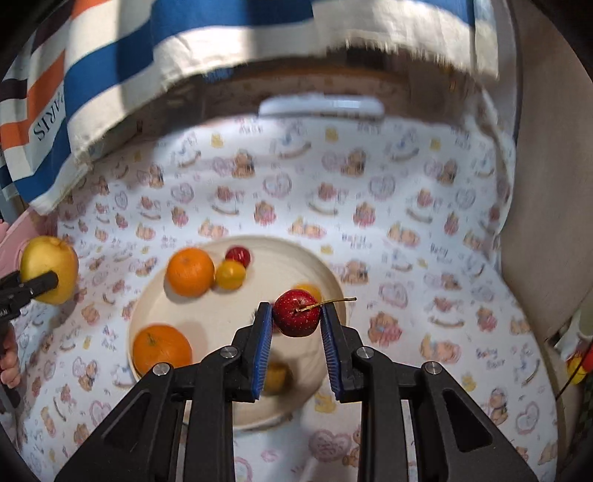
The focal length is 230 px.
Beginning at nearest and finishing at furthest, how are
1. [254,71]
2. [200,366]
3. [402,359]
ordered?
[200,366] → [402,359] → [254,71]

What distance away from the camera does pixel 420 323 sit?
188mm

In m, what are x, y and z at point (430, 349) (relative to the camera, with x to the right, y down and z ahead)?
(0.119, 0.089, 0.164)

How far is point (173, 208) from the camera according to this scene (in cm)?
29.4

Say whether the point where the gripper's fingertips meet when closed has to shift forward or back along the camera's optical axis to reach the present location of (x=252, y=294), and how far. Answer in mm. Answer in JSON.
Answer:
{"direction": "forward", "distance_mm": 83}

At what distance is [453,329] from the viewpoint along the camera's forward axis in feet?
0.576

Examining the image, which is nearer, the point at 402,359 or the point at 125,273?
the point at 402,359

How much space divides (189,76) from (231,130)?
0.291 feet

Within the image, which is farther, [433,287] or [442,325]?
[433,287]

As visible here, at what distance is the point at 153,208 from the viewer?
293 millimetres

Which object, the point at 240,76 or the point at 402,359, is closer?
the point at 402,359

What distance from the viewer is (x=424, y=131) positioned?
209 millimetres

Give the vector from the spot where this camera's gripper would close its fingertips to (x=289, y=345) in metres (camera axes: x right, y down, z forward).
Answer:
(-0.007, 0.039, 0.042)

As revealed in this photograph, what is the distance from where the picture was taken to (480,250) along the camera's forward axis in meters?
0.269

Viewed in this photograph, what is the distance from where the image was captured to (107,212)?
0.298 meters

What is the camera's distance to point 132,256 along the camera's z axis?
0.915 ft

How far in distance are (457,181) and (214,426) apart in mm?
338

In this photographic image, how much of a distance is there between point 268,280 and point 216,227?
132mm

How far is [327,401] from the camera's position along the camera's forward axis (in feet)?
0.448

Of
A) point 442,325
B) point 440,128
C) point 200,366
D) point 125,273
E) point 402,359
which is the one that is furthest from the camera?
point 125,273

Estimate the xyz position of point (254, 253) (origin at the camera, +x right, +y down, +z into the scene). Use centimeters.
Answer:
(-4.6, 0.4, 24.5)

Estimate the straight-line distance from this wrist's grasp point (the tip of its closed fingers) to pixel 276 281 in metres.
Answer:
0.097

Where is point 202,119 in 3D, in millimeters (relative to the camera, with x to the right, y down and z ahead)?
(-132, -184, 261)

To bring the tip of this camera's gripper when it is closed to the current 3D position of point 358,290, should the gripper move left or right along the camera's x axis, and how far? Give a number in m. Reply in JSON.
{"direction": "right", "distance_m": 0.059}

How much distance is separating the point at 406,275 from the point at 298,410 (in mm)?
181

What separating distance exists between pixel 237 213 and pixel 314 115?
0.536 ft

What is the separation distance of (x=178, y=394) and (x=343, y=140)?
0.257 metres
